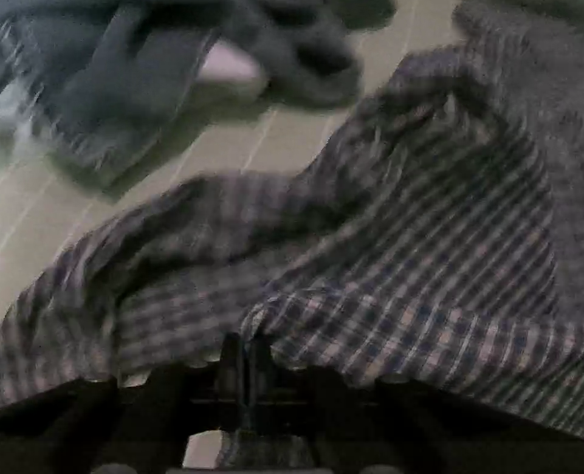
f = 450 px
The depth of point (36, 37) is 0.218 metres.
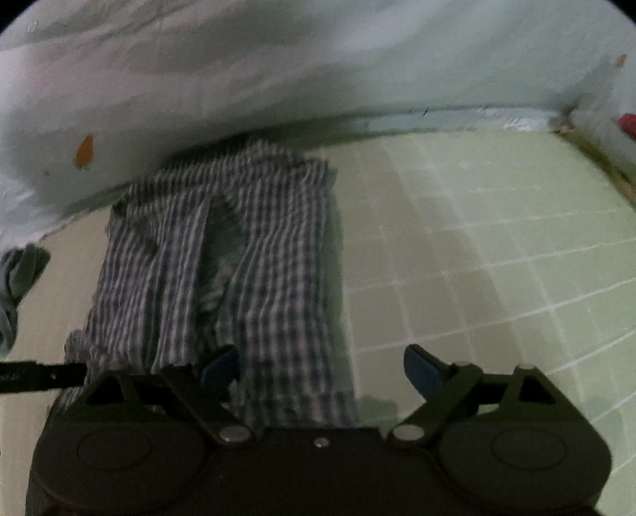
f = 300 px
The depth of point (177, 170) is 0.339 metres.
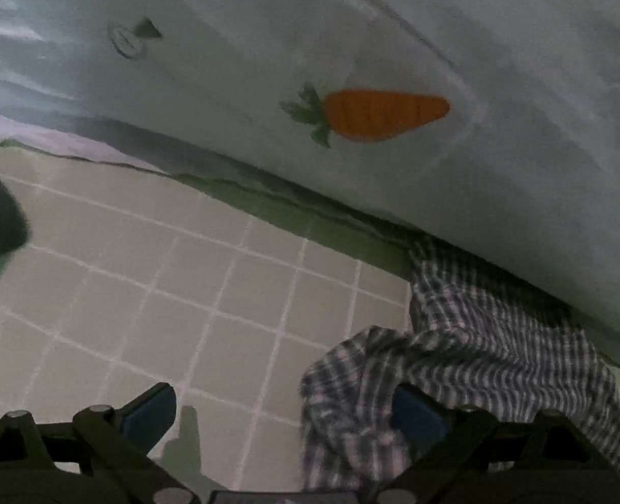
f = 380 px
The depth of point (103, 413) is 0.084 metres.
